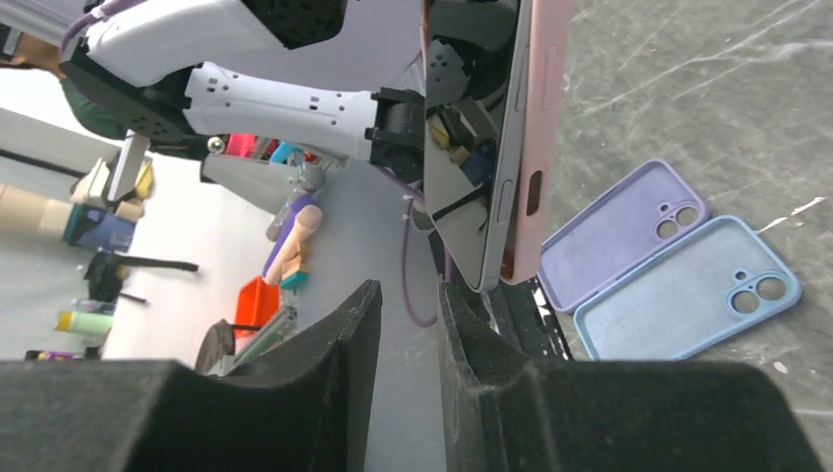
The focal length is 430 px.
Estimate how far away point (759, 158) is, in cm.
31.4
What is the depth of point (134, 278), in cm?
233.3
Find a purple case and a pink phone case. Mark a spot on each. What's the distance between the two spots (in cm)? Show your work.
Purple case: at (608, 238), depth ≈ 38.5 cm
Pink phone case: at (539, 108), depth ≈ 10.8 cm
Offset in the image plane ≈ 14.2 cm
Depth offset = 38.5 - 10.8 = 27.7 cm
Straight-line distance = √(offset in the image plane² + depth offset²) = √(14.2² + 27.7²) = 31.1 cm
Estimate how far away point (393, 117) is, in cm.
45.7
